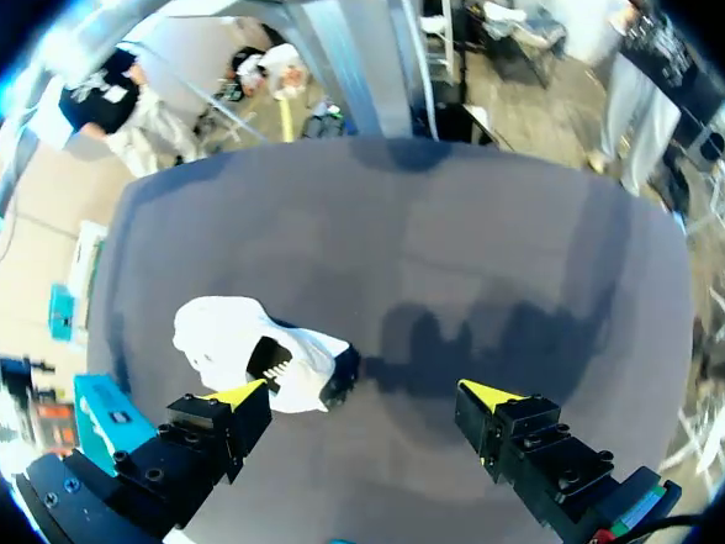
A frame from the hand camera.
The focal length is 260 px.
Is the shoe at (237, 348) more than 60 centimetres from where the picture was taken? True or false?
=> false
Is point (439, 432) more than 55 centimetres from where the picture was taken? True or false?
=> false
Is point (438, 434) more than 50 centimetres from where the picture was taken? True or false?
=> false
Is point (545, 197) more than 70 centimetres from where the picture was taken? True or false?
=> false
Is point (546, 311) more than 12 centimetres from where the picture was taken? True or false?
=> true
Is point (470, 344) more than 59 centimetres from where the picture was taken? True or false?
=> false
